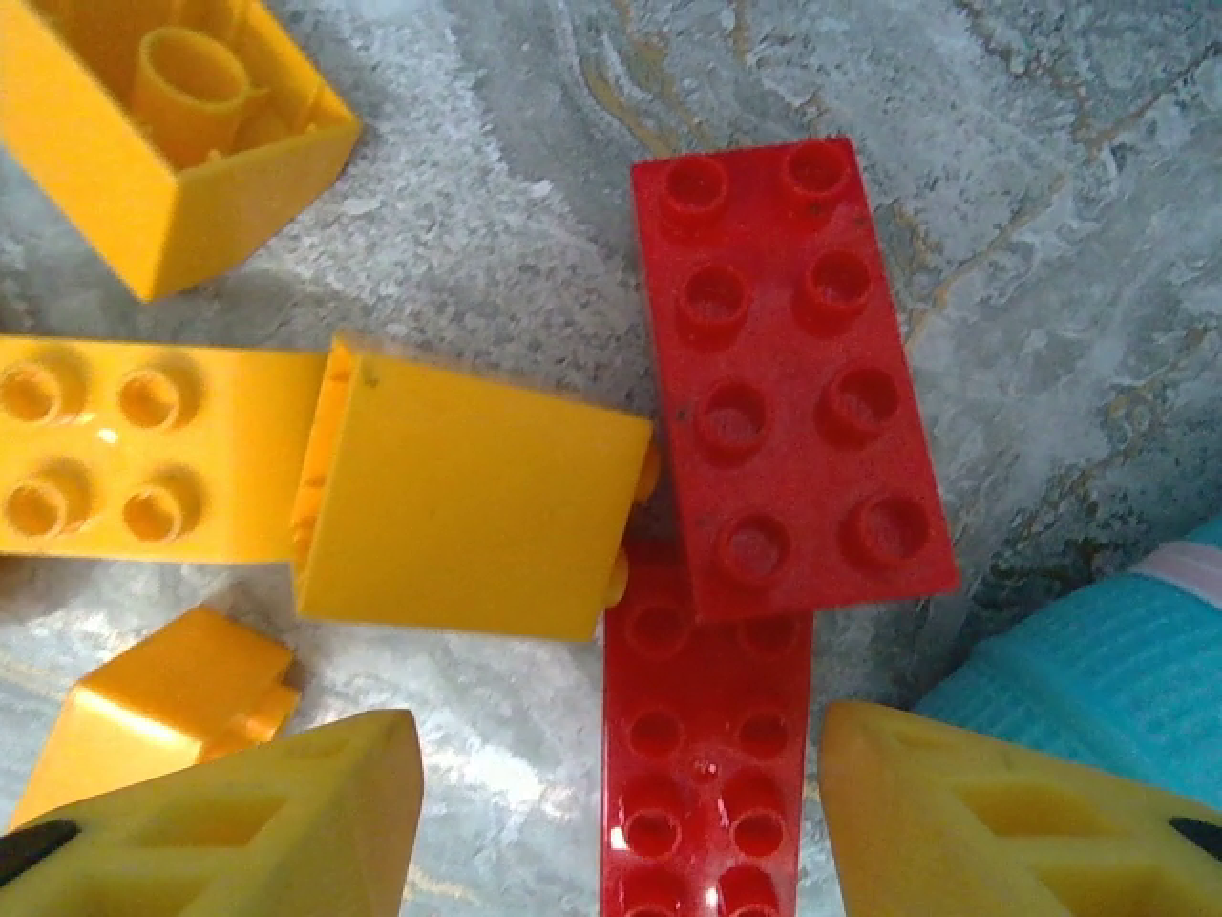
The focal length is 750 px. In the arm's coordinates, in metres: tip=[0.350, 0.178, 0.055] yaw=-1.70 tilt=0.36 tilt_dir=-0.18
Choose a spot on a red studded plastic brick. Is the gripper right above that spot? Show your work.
Red studded plastic brick: at (701, 702)
Going straight down, the gripper lands at: (618, 683)
Gap right in the image ≈ 0.012 m
Gap up in the image ≈ -0.002 m
Image right, in the arm's axes = (cos(yaw), sin(yaw)) = (cos(-1.70), sin(-1.70)) = (-0.129, -0.992)
Image up, in the arm's axes = (-sin(yaw), cos(yaw)) = (0.992, -0.129)
Move = gap right * image right + gap up * image up = 0.012 * (-0.129, -0.992) + (-0.002) * (0.992, -0.129) = (-0.004, -0.012) m
Target = tip + move = (0.350, 0.178) + (-0.004, -0.012) = (0.346, 0.166) m
Length of the move = sqrt((-0.004)^2 + (-0.012)^2) = 0.013 m
Lined up (within 0.02 m)? 0.013 < 0.02, so yes
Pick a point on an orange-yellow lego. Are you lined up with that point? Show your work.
Orange-yellow lego: at (146, 449)
Going straight down, the gripper lands at: (618, 683)
Gap right in the image ≈ -0.067 m
Gap up in the image ≈ 0.038 m
Image right, in the arm's axes = (cos(yaw), sin(yaw)) = (cos(-1.70), sin(-1.70)) = (-0.129, -0.992)
Image up, in the arm's axes = (-sin(yaw), cos(yaw)) = (0.992, -0.129)
Move = gap right * image right + gap up * image up = -0.067 * (-0.129, -0.992) + 0.038 * (0.992, -0.129) = (0.046, 0.062) m
Target = tip + move = (0.350, 0.178) + (0.046, 0.062) = (0.396, 0.240) m
Length of the move = sqrt(0.046^2 + 0.062^2) = 0.077 m
Lined up (within 0.02 m)? 0.077 >= 0.02, so no
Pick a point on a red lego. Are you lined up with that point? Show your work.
Red lego: at (799, 453)
Going straight down, the gripper lands at: (618, 683)
Gap right in the image ≈ 0.023 m
Gap up in the image ≈ 0.036 m
Image right, in the arm's axes = (cos(yaw), sin(yaw)) = (cos(-1.70), sin(-1.70)) = (-0.129, -0.992)
Image up, in the arm's axes = (-sin(yaw), cos(yaw)) = (0.992, -0.129)
Move = gap right * image right + gap up * image up = 0.023 * (-0.129, -0.992) + 0.036 * (0.992, -0.129) = (0.033, -0.027) m
Target = tip + move = (0.350, 0.178) + (0.033, -0.027) = (0.383, 0.151) m
Length of the move = sqrt(0.033^2 + (-0.027)^2) = 0.043 m
Lined up (within 0.02 m)? 0.043 >= 0.02, so no
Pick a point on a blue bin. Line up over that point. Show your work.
Blue bin: at (1104, 682)
Going straight down, the gripper lands at: (618, 683)
Gap right in the image ≈ 0.066 m
Gap up in the image ≈ 0.004 m
Image right, in the arm's axes = (cos(yaw), sin(yaw)) = (cos(-1.70), sin(-1.70)) = (-0.129, -0.992)
Image up, in the arm's axes = (-sin(yaw), cos(yaw)) = (0.992, -0.129)
Move = gap right * image right + gap up * image up = 0.066 * (-0.129, -0.992) + 0.004 * (0.992, -0.129) = (-0.005, -0.066) m
Target = tip + move = (0.350, 0.178) + (-0.005, -0.066) = (0.345, 0.112) m
Length of the move = sqrt((-0.005)^2 + (-0.066)^2) = 0.066 m
Lined up before the move (within 0.02 m)? 0.066 >= 0.02, so no
